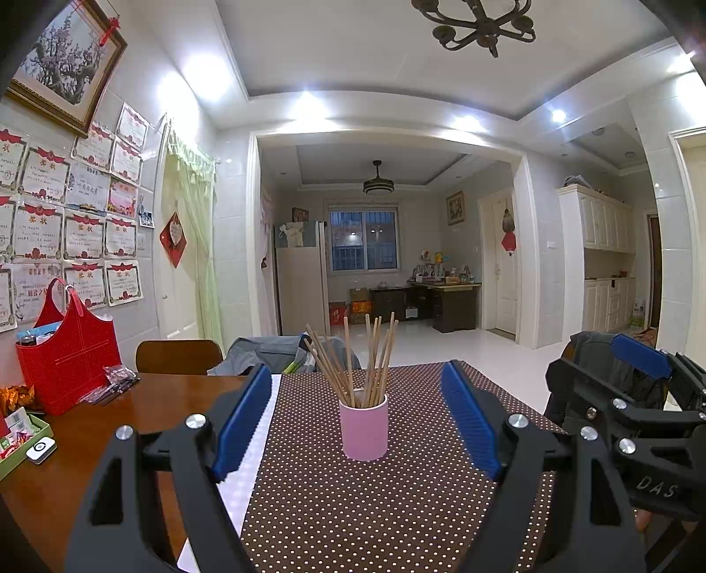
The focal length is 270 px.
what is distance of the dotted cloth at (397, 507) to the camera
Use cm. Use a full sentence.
The distance from the camera to the dotted cloth at (397, 507) is 28 centimeters.
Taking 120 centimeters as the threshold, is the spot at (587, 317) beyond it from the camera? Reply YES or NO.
YES
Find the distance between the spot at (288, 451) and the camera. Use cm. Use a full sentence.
The range from the camera to the spot at (288, 451) is 42 centimeters.
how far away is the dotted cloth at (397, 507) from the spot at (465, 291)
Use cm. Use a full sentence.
The 3D distance between the spot at (465, 291) and the dotted cloth at (397, 507) comes to 403 centimeters.
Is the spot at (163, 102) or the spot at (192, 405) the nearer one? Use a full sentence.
The nearer to the camera, of the spot at (163, 102) and the spot at (192, 405), is the spot at (192, 405).
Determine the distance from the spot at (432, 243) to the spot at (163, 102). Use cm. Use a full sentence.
distance from the spot at (432, 243) to the spot at (163, 102) is roughly 503 centimeters
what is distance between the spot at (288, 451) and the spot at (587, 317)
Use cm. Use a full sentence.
A string stretched from the spot at (288, 451) to the spot at (587, 317) would measure 370 centimeters.
